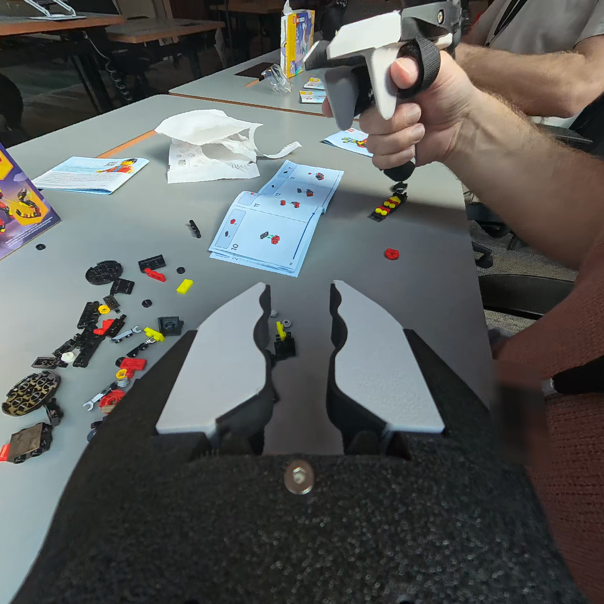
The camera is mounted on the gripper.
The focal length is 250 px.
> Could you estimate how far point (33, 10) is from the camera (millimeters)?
1312
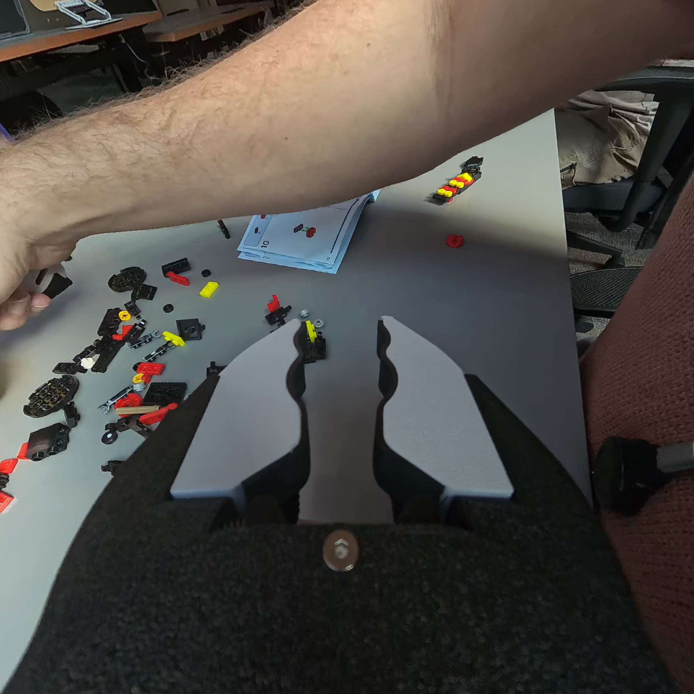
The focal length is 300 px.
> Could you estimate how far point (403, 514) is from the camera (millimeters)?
58
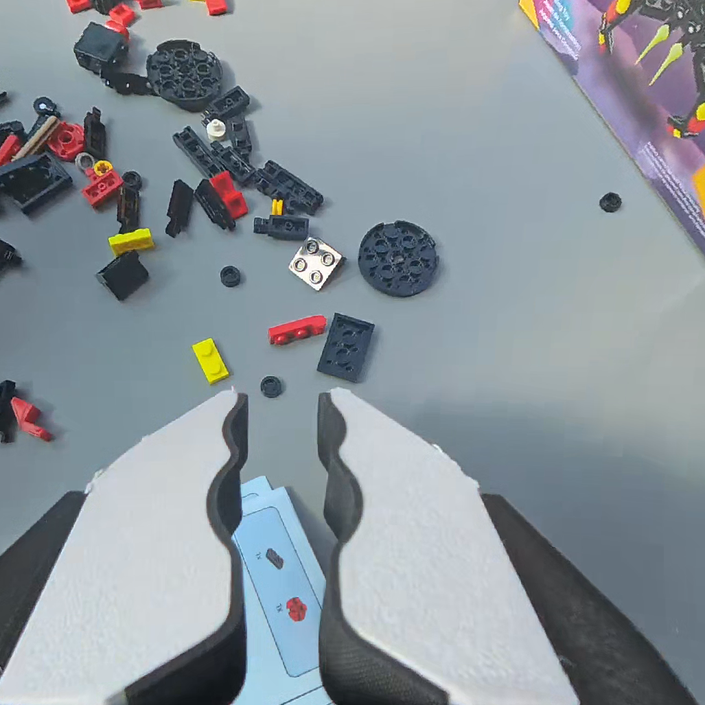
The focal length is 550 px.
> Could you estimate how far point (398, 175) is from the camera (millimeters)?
254
